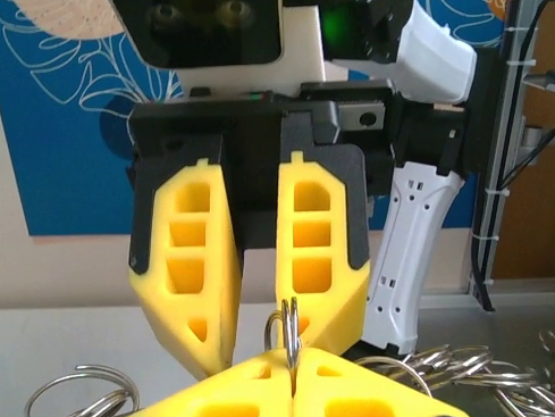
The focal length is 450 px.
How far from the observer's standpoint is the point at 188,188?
137mm

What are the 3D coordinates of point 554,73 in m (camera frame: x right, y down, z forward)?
(0.386, -0.188, 0.606)

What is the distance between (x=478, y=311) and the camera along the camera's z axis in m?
0.755

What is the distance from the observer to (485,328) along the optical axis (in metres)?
0.710

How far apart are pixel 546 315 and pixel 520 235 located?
0.282 m

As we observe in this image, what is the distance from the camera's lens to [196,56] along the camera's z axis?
0.444ft

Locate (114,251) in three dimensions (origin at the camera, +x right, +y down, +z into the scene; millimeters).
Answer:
(-285, 75, 786)

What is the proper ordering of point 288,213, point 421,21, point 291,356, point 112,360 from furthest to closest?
point 112,360, point 421,21, point 288,213, point 291,356

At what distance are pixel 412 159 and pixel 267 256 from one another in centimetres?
39.7

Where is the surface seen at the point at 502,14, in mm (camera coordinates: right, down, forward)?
(330, -285, 640)

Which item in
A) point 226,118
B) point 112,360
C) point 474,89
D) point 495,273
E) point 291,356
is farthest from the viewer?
point 495,273

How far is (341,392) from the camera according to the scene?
72 millimetres

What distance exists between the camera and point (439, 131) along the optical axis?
16.93 inches

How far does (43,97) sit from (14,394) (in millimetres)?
431

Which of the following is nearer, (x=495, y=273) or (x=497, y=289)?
(x=497, y=289)

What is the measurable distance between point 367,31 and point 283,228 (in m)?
0.156

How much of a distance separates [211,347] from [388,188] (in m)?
0.098

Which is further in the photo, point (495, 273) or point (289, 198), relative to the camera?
point (495, 273)

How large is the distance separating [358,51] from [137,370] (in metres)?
0.569

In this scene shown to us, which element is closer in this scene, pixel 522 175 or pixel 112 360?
pixel 112 360

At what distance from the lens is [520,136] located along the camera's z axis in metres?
0.681

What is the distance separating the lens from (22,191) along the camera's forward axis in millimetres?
746

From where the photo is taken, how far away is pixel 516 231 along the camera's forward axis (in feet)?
3.184
